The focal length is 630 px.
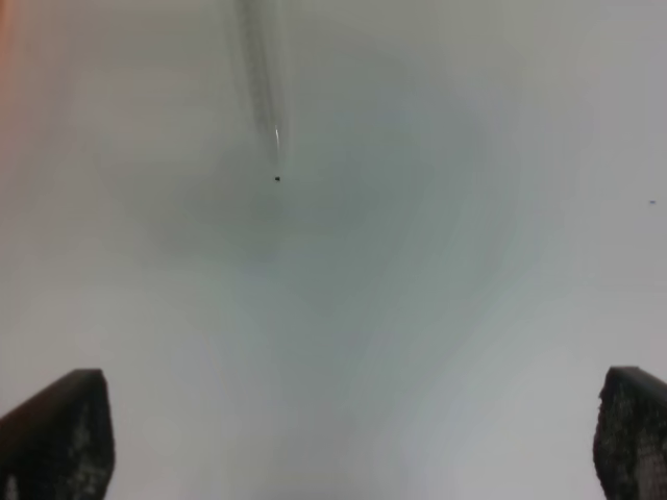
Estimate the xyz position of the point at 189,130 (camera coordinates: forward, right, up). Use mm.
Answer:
(348, -78, 68)

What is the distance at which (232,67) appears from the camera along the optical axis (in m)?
0.351

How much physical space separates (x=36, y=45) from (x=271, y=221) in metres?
0.162

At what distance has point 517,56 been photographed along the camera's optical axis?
354 mm

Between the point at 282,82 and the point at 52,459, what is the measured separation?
0.935 feet

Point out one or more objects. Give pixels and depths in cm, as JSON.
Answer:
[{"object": "blurred test tube", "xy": [262, 89], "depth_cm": 35.0}]

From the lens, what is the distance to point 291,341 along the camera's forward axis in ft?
1.124

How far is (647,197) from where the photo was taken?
35.0 cm

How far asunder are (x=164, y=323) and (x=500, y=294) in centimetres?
18.5

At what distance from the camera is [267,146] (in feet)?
1.143

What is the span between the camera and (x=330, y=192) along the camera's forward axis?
0.347 metres

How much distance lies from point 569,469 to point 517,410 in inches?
1.64

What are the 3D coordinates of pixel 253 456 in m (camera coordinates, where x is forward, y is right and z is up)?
(0.340, -0.042, -0.109)

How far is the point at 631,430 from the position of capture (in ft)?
0.356

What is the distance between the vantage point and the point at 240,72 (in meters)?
0.351
